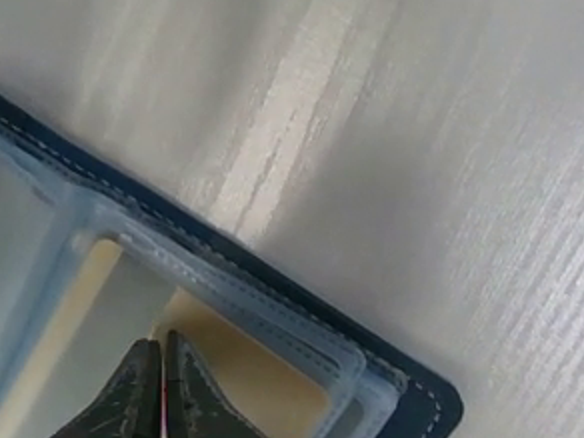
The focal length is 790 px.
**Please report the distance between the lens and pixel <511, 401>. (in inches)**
5.8

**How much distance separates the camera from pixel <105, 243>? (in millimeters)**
156

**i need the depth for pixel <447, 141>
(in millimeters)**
142

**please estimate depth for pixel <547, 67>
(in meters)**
0.137

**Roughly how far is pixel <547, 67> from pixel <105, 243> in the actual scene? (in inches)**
3.4

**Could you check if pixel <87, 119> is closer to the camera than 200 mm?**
Yes

